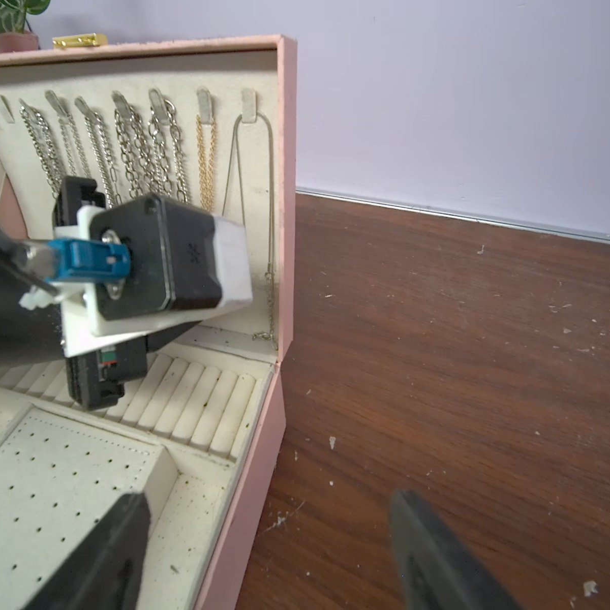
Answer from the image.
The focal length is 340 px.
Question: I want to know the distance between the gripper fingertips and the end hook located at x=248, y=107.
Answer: roughly 16.5 cm

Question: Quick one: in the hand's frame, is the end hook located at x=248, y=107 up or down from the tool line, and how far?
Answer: up: 9.5 cm

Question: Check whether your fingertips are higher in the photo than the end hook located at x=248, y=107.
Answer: no

